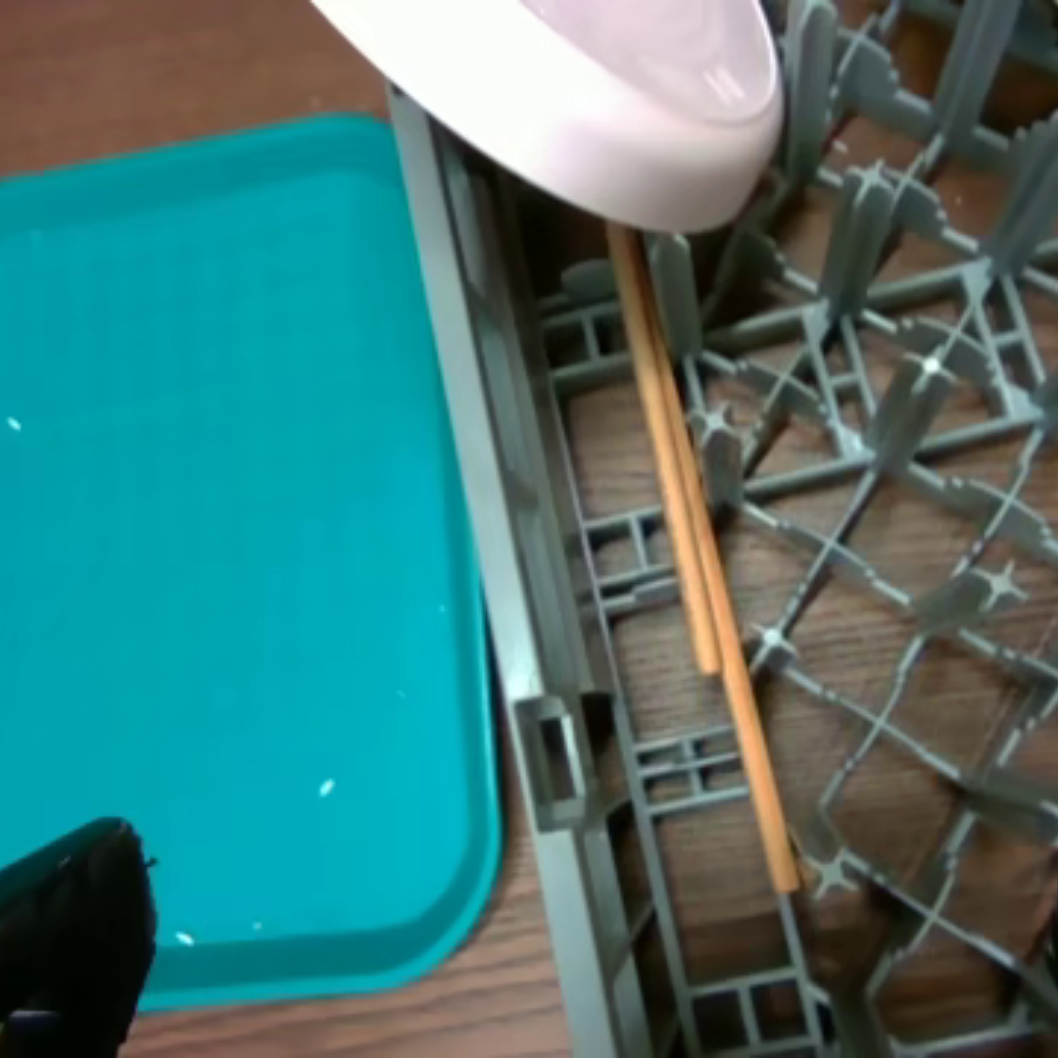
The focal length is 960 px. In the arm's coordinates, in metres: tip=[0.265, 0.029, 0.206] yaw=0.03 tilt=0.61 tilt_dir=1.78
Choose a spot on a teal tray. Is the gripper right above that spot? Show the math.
Teal tray: pixel (74, 574)
Spot straight below the gripper: (682, 751)
Offset right in the image ≈ -0.221 m
Offset up in the image ≈ 0.058 m
Image right, in the arm's axes = (cos(yaw), sin(yaw)) = (cos(0.03), sin(0.03)) = (1.000, 0.030)
Image up, in the arm's axes = (-sin(yaw), cos(yaw)) = (-0.030, 1.000)
Move = offset right × image right + offset up × image up = -0.221 × (1.000, 0.030) + 0.058 × (-0.030, 1.000) = (-0.223, 0.051) m
New position = tip + move = (0.265, 0.029) + (-0.223, 0.051) = (0.042, 0.080) m
Distance to move = √((-0.223)² + 0.051²) = 0.229 m
Lined up (within 0.02 m)? 0.229 ≥ 0.02, so no
